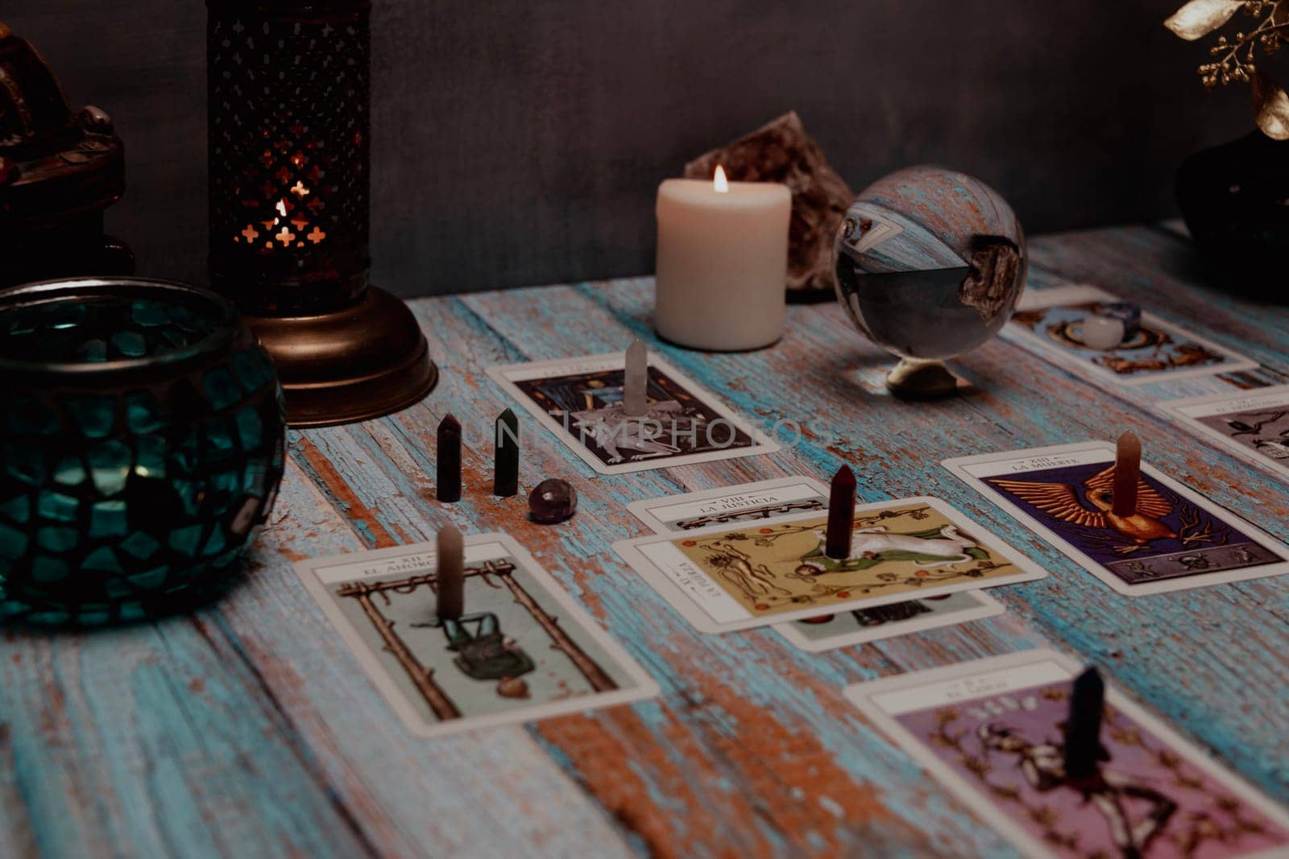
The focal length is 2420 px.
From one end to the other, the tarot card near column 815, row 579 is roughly 0.12 metres.
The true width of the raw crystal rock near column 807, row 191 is 0.07 metres.
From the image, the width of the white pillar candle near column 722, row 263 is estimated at 0.05 metres.
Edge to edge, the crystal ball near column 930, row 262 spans 0.07 metres.
